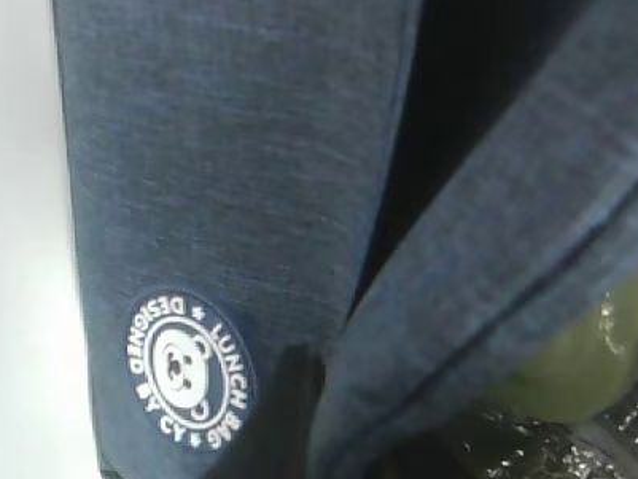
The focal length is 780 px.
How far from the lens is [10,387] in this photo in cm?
23.3

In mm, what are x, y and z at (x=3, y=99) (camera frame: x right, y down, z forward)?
(-84, -37, 209)

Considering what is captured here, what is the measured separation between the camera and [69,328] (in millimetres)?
236

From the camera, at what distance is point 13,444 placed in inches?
9.40

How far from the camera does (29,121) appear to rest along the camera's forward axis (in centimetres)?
21.4

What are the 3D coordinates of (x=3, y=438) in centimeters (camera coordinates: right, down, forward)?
(-9.3, 5.8, 23.7)

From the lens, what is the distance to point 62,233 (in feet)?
0.747

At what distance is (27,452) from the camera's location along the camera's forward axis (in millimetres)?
242

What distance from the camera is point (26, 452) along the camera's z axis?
241 millimetres

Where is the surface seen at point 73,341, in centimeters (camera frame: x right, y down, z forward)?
(-7.4, 3.0, 23.8)

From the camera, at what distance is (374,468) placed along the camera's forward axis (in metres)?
0.084

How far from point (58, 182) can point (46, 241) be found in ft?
0.057

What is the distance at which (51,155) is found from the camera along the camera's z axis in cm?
21.9
